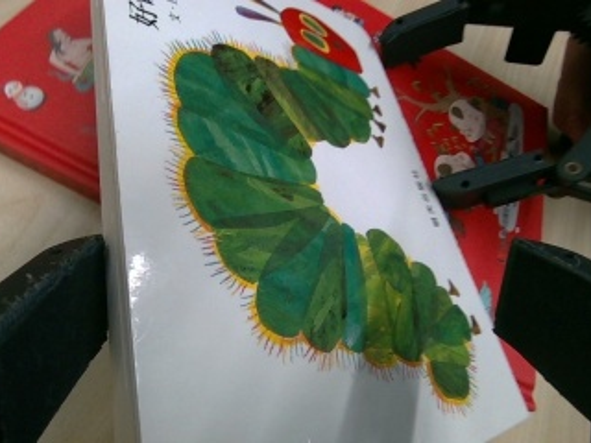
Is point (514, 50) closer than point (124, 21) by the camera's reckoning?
No

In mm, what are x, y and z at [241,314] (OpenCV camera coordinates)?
(-11, 18, 79)

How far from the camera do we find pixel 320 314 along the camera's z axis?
0.092 m

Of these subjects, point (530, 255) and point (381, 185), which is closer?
point (530, 255)

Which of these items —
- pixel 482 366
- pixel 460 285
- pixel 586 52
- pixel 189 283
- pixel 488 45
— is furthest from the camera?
pixel 488 45

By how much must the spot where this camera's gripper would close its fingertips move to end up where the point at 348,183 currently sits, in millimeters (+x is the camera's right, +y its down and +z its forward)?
(14, -19, 11)

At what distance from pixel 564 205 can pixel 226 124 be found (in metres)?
0.209

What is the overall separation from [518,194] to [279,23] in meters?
0.115

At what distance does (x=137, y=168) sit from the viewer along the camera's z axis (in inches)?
3.14

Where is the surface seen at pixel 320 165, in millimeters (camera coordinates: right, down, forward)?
(7, -17, 119)

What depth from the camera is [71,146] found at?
13.5cm

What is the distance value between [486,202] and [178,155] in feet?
0.427

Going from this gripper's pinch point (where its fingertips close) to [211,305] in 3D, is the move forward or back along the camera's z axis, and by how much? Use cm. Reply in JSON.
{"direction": "back", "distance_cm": 3.8}

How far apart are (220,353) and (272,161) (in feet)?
0.167

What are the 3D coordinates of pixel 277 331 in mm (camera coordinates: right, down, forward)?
(-4, 23, 83)

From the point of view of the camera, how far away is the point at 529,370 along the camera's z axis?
16.3 centimetres

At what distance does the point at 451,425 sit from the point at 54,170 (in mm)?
143

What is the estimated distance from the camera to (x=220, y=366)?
0.237ft

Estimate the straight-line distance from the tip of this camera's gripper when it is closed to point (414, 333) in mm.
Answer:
42

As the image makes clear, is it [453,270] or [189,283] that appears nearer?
[189,283]

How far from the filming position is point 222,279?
0.080 meters

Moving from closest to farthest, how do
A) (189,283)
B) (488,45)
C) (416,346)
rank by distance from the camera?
(189,283) < (416,346) < (488,45)

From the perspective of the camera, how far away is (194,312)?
0.074 meters

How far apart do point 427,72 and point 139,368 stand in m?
0.210

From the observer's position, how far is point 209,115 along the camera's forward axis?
9.8cm

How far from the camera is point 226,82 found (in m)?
0.107

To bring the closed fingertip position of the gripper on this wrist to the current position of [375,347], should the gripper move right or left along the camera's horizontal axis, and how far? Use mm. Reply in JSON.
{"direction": "right", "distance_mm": 18}
